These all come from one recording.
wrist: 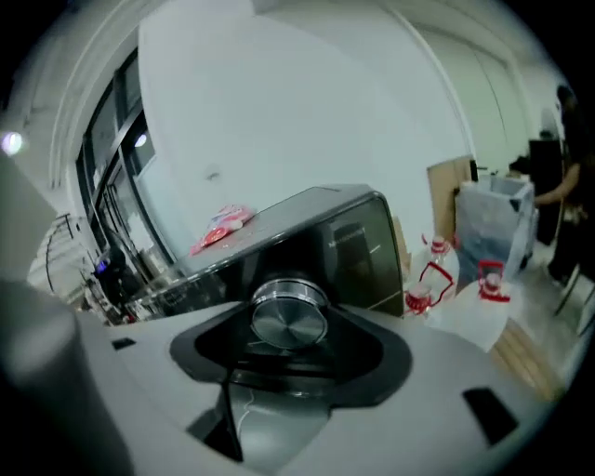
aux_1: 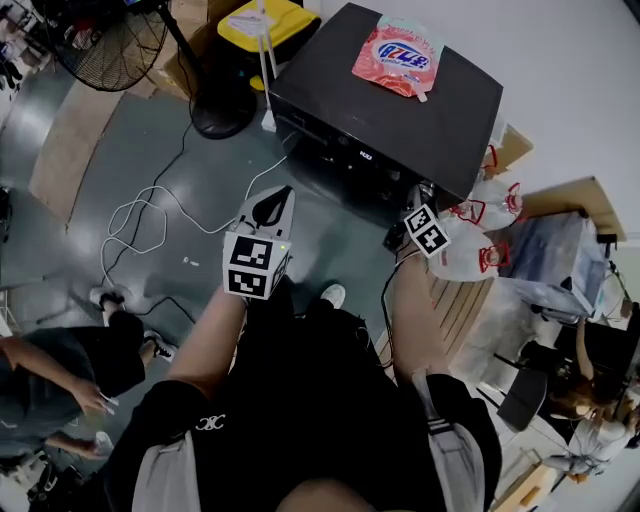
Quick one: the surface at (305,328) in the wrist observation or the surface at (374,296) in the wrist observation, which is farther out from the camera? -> the surface at (374,296) in the wrist observation
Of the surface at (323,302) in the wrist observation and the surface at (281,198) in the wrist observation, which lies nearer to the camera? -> the surface at (323,302) in the wrist observation
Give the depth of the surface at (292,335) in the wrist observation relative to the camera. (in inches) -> approx. 3.6 in
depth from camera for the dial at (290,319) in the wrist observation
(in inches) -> approx. 3.4 in
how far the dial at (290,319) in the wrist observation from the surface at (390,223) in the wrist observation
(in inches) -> approx. 4.0 in
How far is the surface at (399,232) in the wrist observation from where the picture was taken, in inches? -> approx. 30.5 in
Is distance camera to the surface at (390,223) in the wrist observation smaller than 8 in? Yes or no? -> yes
